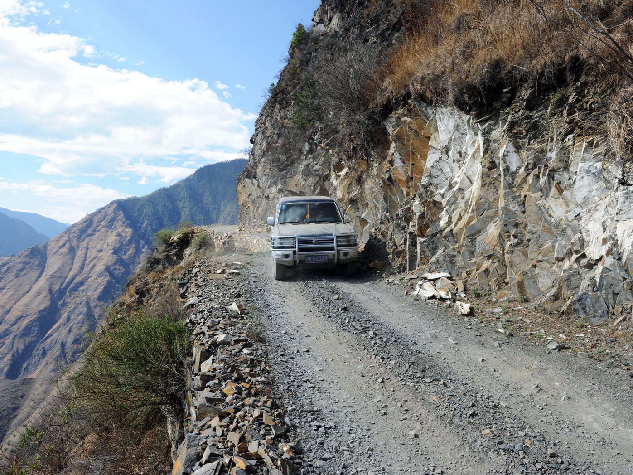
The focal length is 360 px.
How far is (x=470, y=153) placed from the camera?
861 cm

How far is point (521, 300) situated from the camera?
22.1 feet

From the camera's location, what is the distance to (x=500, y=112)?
7955 millimetres

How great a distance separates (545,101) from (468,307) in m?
4.32

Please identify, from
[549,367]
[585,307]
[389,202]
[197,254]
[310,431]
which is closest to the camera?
[310,431]

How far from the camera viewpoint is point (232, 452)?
3.21m

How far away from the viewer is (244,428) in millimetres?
3542

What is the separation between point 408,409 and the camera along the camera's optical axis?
4080mm

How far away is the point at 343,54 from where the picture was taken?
53.8ft

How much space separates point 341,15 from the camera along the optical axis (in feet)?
63.7

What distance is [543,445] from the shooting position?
342 centimetres

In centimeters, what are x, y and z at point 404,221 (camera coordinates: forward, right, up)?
(1010, 246, 44)

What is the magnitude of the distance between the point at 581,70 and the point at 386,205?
5994mm

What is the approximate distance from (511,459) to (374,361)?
87.2 inches

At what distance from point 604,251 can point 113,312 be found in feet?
37.2

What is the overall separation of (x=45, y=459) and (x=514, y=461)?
22.2 feet

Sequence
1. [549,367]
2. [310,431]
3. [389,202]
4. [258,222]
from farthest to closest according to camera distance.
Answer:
[258,222]
[389,202]
[549,367]
[310,431]

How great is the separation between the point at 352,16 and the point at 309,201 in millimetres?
12871

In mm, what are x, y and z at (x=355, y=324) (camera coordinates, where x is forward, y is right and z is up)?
(6584, 701, -1601)

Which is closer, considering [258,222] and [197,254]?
[197,254]

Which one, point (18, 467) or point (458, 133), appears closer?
point (18, 467)

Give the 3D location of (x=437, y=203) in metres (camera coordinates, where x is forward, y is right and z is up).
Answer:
(9.24, 3.08, 0.88)

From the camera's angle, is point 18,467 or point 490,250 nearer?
point 18,467
